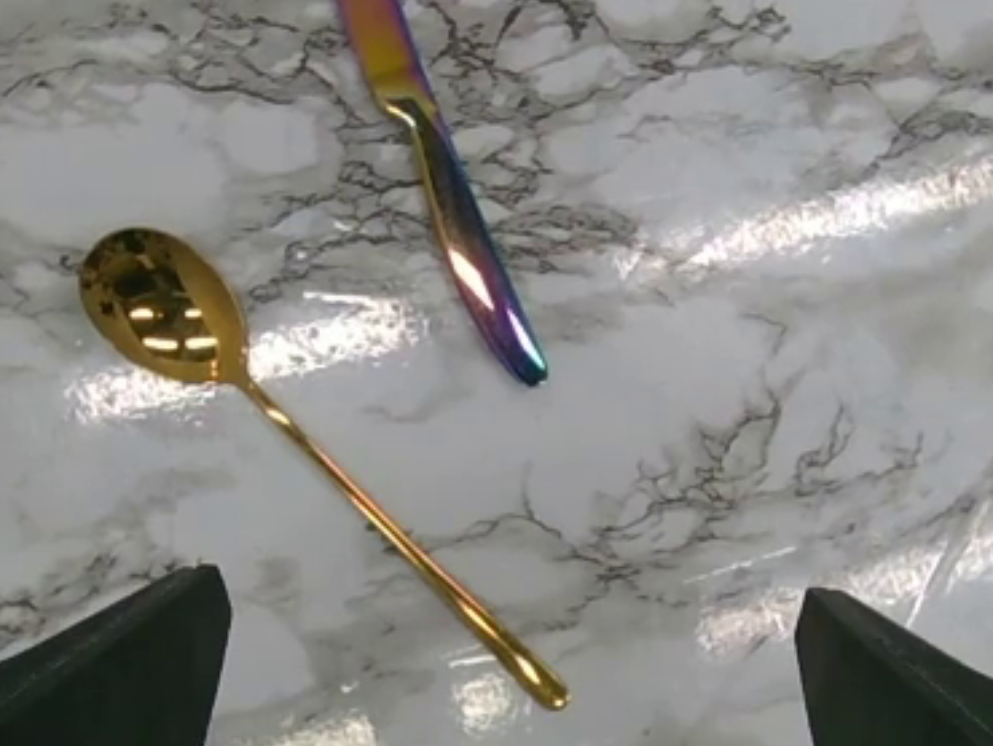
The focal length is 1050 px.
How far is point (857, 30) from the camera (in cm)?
36.6
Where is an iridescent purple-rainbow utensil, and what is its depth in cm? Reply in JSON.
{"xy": [369, 4], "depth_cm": 33.8}
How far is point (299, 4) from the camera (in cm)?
33.8
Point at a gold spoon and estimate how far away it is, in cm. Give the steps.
Location: (154, 293)
Edge pixels: (98, 242), (563, 707)
Span in the image = √((563 − 98)² + (707 − 242)²) = 658 px
Physical span ≈ 21.0 cm
Distance from the camera = focal length × physical span ÷ span in the image = 1050 × 21.0 ÷ 658 = 33.5 cm
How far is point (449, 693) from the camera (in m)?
0.358
